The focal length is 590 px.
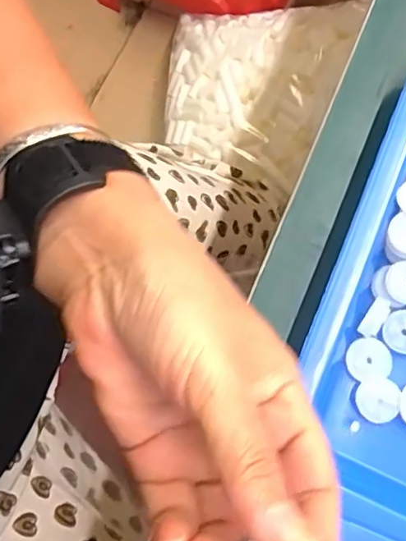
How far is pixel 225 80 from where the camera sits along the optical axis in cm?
91.4

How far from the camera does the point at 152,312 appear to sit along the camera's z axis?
20.1 cm

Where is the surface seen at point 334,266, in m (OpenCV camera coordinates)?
(0.063, -0.003, 0.280)

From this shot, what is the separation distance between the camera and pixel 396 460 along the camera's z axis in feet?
0.946

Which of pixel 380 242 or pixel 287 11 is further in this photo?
pixel 287 11

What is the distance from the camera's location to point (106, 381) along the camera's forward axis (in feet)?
0.733

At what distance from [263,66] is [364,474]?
0.774 metres

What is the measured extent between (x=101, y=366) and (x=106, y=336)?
0.012 meters

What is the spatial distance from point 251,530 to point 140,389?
66 millimetres

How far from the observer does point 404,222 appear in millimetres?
287

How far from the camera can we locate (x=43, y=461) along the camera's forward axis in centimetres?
48.6

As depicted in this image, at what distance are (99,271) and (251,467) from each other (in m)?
0.087

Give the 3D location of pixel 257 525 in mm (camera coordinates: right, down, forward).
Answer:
(16, 75, 185)

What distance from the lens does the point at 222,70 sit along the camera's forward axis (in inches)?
36.10

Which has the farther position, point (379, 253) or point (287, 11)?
point (287, 11)

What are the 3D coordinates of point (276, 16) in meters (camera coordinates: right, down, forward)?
(0.125, -0.434, 0.958)

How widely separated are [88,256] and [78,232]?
11 millimetres

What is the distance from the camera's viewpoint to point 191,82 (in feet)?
3.127

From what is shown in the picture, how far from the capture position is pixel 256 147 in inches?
35.25

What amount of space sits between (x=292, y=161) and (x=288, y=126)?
56 mm
